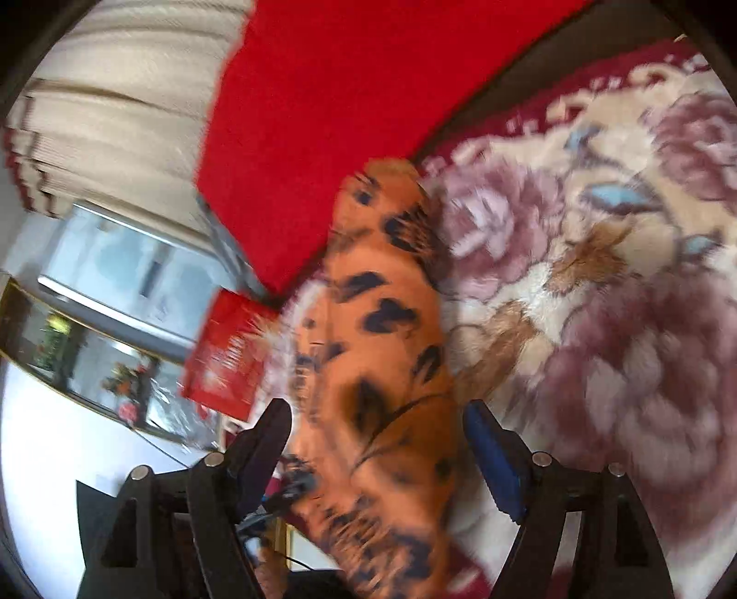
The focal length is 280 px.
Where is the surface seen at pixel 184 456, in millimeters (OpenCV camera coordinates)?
(-975, 701, 1110)

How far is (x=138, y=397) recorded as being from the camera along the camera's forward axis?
117.0 centimetres

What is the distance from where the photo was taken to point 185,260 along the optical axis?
1212 millimetres

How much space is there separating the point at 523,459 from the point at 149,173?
1.374m

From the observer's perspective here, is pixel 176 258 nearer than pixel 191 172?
No

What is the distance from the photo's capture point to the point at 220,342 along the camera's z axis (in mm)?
621

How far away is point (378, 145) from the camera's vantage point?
329 mm

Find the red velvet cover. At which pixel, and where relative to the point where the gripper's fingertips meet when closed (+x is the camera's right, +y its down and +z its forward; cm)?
(346,92), offset (-3.8, -34.8, 16.4)

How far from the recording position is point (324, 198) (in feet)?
1.496

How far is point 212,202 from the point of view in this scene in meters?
0.760

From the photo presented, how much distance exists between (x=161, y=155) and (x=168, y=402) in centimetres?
126.2

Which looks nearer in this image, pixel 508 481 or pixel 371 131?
pixel 508 481

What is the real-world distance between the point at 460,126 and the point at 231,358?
65.8 cm

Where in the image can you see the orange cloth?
(382, 332)

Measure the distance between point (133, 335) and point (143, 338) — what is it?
2.72 inches

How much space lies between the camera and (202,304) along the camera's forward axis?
4.065 feet

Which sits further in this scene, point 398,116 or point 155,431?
point 155,431

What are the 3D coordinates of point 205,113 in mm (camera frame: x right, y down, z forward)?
(-525, -654, 592)

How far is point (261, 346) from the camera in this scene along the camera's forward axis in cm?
67.0
